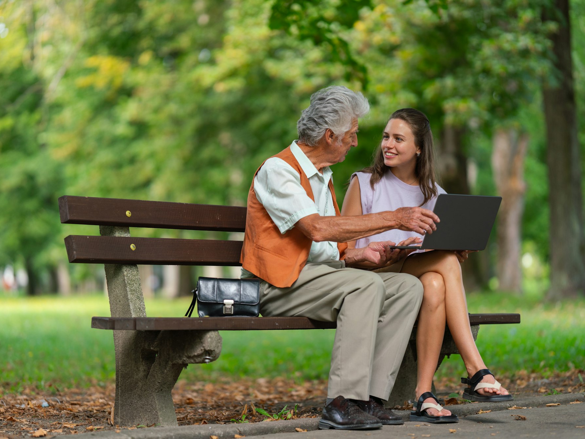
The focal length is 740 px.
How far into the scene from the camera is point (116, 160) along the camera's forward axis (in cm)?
1938

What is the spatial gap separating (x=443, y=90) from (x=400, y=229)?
9.63 m

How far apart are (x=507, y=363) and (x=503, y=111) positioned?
8.38m

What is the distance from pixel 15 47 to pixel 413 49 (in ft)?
22.8

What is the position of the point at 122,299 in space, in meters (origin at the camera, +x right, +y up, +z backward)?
(-0.84, -0.40, -3.65)

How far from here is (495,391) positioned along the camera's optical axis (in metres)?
3.61

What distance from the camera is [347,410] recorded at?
3.39 meters

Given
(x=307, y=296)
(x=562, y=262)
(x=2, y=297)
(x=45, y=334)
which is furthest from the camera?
(x=2, y=297)

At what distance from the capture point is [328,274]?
12.0 feet

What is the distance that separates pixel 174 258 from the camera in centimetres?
390

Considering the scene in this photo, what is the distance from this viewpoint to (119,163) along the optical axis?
19.6 m

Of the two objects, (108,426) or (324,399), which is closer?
(108,426)

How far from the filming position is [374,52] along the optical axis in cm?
1477

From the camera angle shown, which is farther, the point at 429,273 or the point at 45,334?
the point at 45,334

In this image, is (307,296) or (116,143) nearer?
(307,296)

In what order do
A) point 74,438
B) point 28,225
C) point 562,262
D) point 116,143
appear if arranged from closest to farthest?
1. point 74,438
2. point 562,262
3. point 116,143
4. point 28,225

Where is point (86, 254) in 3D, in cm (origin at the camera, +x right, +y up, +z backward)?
(-98, -17, -353)

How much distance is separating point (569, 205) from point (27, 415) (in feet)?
33.5

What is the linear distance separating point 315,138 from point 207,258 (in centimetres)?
88

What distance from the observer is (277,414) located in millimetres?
3874

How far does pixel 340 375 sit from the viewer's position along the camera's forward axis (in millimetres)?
3440

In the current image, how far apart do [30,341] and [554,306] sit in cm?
759

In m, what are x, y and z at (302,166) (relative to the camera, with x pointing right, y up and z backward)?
(0.05, 0.28, -3.83)
